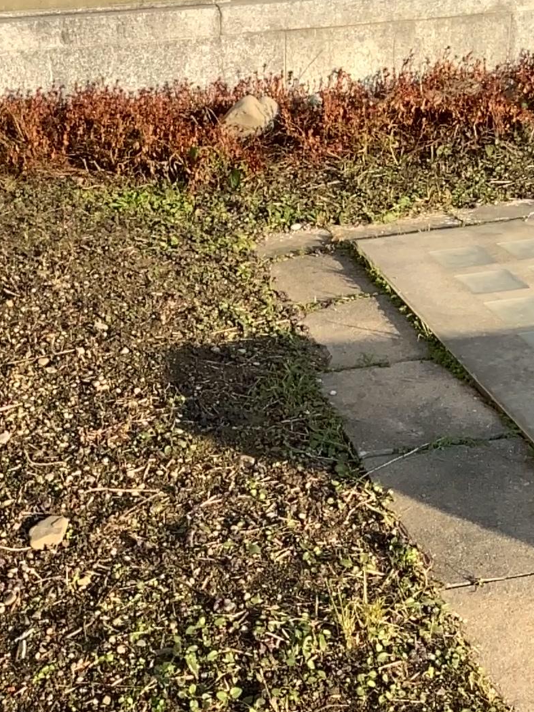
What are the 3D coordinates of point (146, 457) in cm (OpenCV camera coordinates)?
(-29, 25, 261)

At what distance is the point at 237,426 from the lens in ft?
9.08

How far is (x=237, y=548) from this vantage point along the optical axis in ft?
7.44

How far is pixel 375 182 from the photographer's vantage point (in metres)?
4.72

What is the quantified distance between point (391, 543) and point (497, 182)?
9.11 feet

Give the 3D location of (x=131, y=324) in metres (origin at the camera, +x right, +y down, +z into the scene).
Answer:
(-0.42, -0.10, 3.37)

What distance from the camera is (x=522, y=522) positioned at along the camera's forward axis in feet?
7.72

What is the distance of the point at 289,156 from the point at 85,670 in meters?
3.34

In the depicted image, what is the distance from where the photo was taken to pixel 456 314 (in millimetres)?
3379

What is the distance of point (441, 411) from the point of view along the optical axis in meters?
2.83

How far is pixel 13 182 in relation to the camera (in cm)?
475

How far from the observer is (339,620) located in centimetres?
205

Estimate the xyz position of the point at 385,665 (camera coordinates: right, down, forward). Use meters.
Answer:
(0.21, 0.55, 1.94)

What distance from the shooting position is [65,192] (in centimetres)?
466
